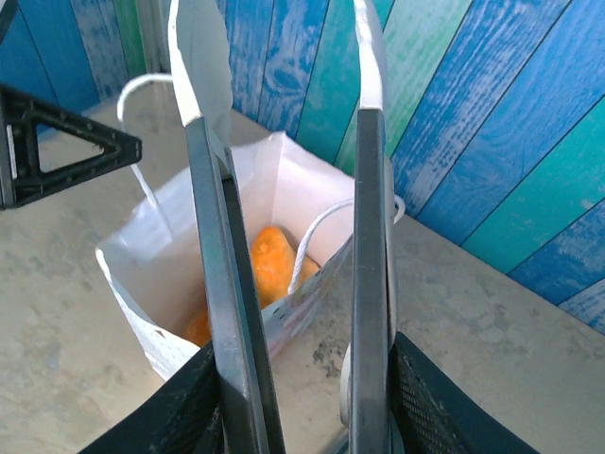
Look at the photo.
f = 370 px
**Is pixel [55, 379] nearer to the camera than pixel [198, 357], or the other way round? Answer in a sentence.**
Pixel [198, 357] is nearer.

**Roughly how far is pixel [100, 334] from pixel [55, 379] in the actual scene, in inches? Tell me briefly.**
About 2.6 inches apart.

**Say the depth of pixel [108, 252]. (in inches) Answer in a sentence.**
It's roughly 10.4 inches from the lens.

**closest to cam between pixel [334, 104] and pixel [100, 334]? Answer in a sentence.**
Pixel [100, 334] is closer to the camera.

**What is the distance between pixel [33, 185] and pixel [334, 104], measured point to point, in inches? Tell me briefly.**
Looks like 20.9 inches.

**What's the distance to pixel [33, 185] from the camera position, in inches? Tell me briefly.**
Somewhere near 8.0 inches.

**I need the actual distance from pixel [108, 252] to pixel [198, 357], not the on-screen one. (in inches) Tell me briefly.**
About 8.6 inches, straight-line.

**Does the gap between the lens and pixel [91, 29] exceed 50 inches? Write 1 for yes and 0 for no.**
0

